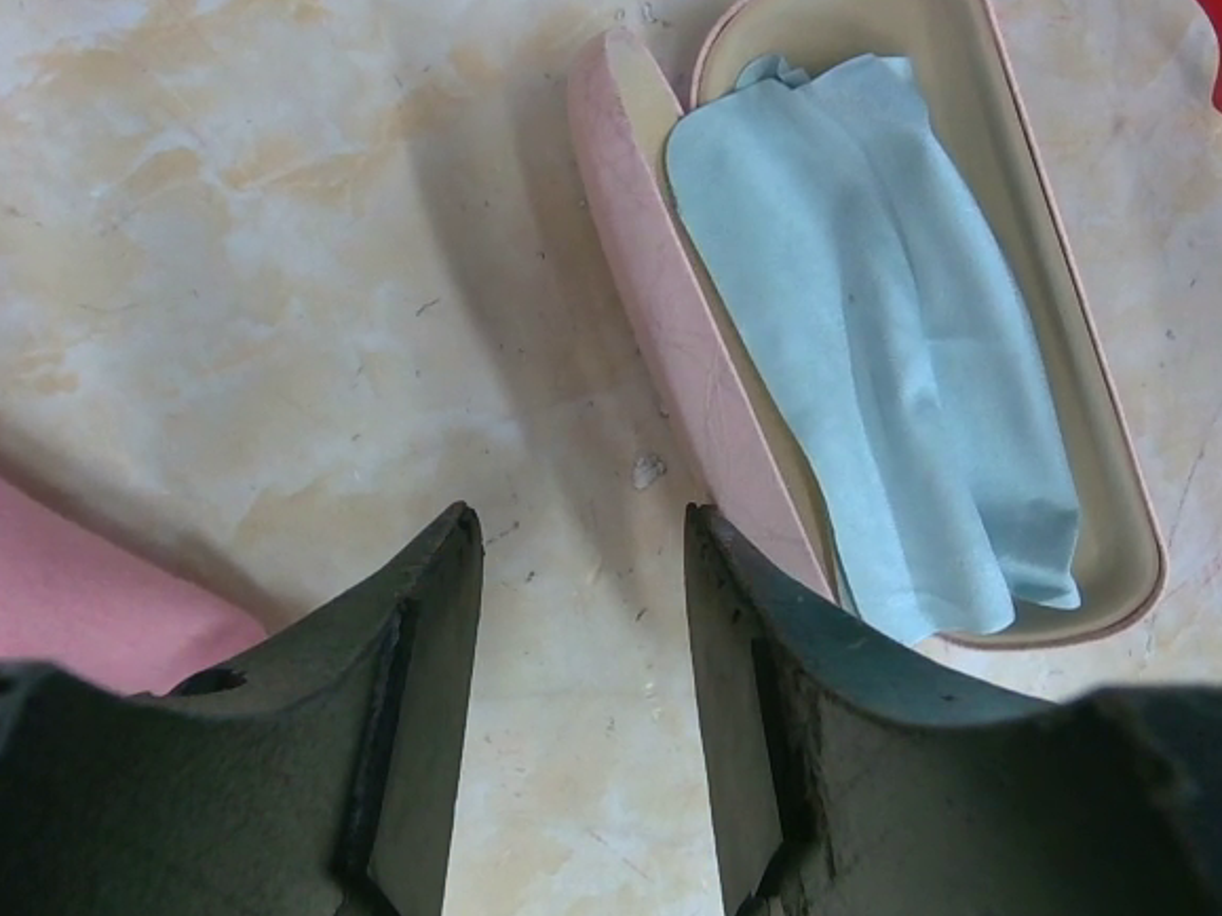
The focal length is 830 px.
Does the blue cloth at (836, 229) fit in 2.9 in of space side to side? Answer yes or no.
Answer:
yes
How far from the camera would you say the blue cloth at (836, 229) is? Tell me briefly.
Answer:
Depth: 7.1 in.
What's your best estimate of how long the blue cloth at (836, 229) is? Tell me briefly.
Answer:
About 5.3 in.
